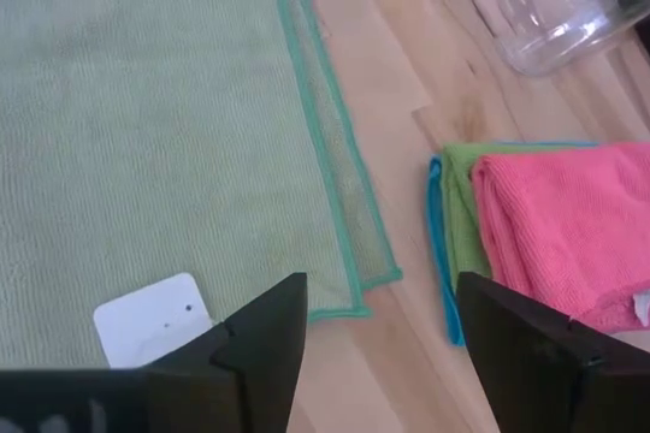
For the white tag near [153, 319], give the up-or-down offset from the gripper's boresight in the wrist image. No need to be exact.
Target offset 0.07 meters down.
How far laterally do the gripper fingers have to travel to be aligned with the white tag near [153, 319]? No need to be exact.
0.11 meters left to line up with the white tag near [153, 319].
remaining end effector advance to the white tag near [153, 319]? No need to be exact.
The white tag near [153, 319] is 0.08 meters ahead.
